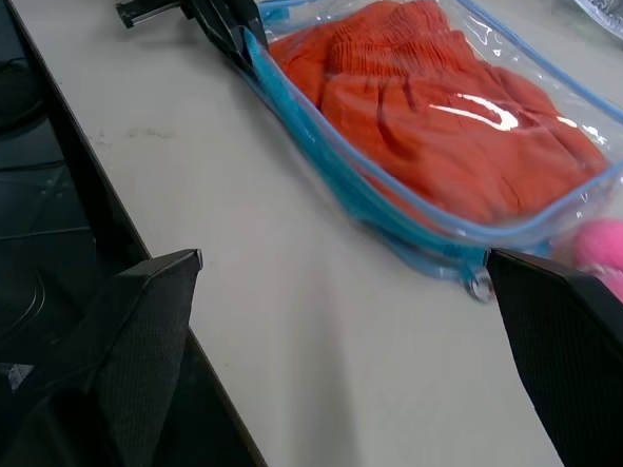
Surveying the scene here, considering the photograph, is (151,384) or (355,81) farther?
(355,81)

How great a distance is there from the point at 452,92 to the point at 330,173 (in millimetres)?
96

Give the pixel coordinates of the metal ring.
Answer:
(479,283)

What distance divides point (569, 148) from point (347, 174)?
133 mm

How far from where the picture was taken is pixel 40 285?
39.1 centimetres

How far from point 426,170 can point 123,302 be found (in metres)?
0.17

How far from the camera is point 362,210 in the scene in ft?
0.70

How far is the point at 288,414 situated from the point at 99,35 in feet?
0.94

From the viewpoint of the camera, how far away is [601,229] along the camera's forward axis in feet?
0.67

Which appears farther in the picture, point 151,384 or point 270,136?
point 270,136

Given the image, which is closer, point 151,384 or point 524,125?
point 151,384

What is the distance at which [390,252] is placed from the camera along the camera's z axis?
0.20m

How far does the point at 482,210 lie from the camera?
202 millimetres

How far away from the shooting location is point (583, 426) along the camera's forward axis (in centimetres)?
6.7

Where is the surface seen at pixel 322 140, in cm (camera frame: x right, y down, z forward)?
(0.6, -5.1, 22.7)

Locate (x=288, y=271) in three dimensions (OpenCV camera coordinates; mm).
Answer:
(-11, 17, 192)

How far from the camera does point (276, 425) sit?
14.9 centimetres

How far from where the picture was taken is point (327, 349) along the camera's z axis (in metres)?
0.17
